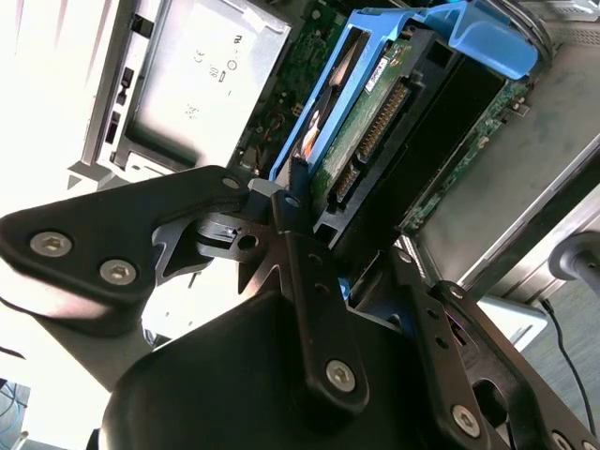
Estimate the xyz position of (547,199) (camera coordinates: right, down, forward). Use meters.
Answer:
(0.198, -0.019, 0.292)

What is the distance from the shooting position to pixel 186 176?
0.351 feet

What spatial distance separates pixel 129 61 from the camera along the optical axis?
24.8 cm

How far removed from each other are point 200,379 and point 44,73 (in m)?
0.482

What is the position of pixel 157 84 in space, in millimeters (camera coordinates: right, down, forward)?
(-101, -99, 265)

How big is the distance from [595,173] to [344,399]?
31.4 centimetres

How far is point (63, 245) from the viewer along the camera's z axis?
69 millimetres

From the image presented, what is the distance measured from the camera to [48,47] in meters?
0.397

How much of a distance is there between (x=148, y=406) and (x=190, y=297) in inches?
21.66

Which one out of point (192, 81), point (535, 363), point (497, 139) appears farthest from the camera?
point (535, 363)

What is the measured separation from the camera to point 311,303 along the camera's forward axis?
0.078 metres

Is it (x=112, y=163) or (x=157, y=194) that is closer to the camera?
(x=157, y=194)

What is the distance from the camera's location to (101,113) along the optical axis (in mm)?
263

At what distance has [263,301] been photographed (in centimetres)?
8.2

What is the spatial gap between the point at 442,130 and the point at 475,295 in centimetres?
27.4

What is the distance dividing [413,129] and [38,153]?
0.504 metres

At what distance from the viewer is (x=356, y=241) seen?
0.130 m

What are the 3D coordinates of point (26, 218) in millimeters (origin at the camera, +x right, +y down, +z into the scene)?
(-52, -1, 70)

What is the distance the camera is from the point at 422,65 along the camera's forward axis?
0.344ft

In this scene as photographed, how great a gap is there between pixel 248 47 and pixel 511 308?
513mm

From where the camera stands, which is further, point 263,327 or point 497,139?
point 497,139

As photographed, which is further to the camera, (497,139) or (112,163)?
(497,139)

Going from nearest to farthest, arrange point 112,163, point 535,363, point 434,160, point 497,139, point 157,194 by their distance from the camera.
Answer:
point 157,194
point 434,160
point 112,163
point 497,139
point 535,363
